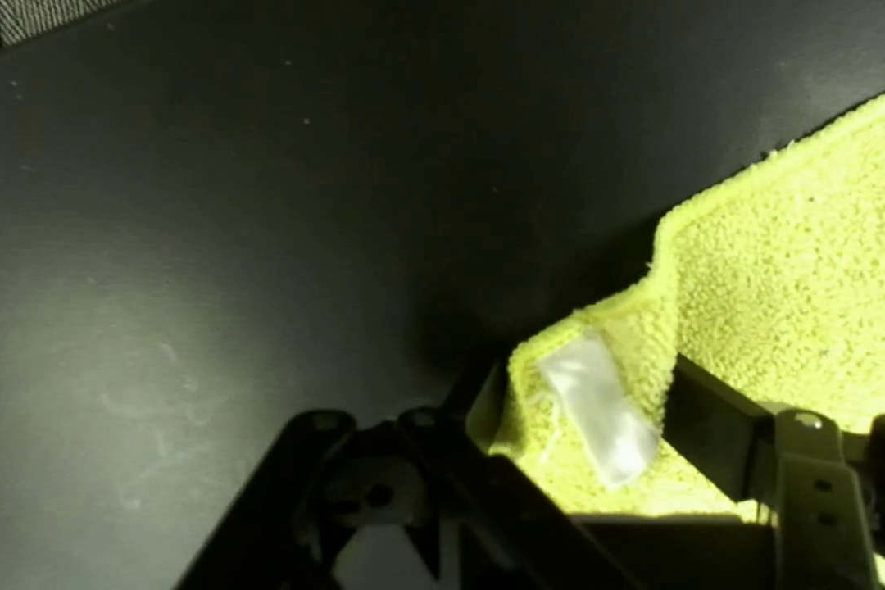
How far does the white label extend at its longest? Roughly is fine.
About 4 centimetres.
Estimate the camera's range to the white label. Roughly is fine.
About 15 centimetres.
